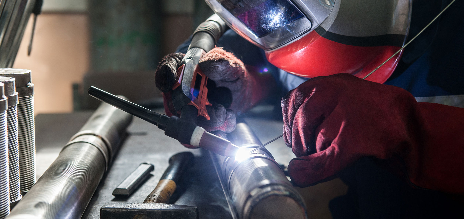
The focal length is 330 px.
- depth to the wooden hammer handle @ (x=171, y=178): 56.2 centimeters
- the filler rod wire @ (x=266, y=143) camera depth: 51.3 centimeters
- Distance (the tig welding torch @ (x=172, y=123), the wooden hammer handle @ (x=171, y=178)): 13.6 centimeters
